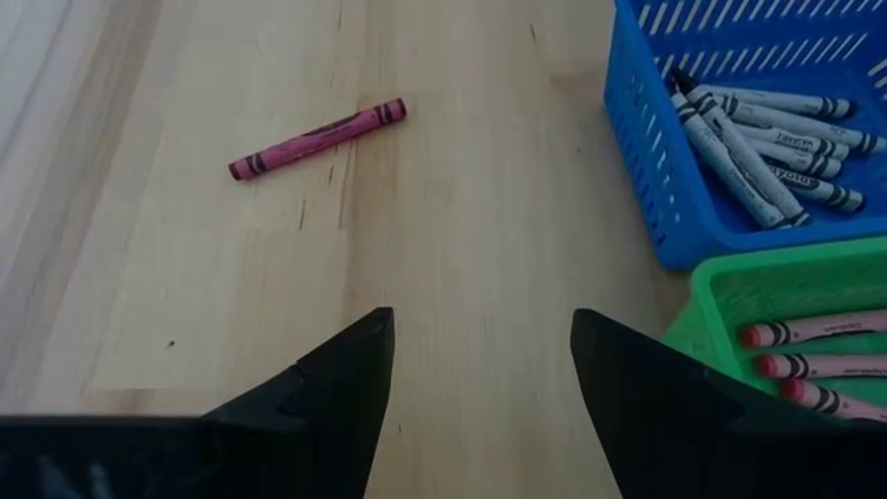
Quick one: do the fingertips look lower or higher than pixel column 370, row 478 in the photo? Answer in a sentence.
In the photo, the fingertips appear higher than pixel column 370, row 478.

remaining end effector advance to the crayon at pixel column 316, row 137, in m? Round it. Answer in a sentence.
Along the tool axis, the crayon at pixel column 316, row 137 sits beyond the tool tip by 0.11 meters.

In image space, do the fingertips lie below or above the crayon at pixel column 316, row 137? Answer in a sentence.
The fingertips appear below the crayon at pixel column 316, row 137 in the camera image.

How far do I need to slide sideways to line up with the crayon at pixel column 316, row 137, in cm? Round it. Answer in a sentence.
Lining my fingers up with the crayon at pixel column 316, row 137 takes a sideways move of 7 centimeters to the left.

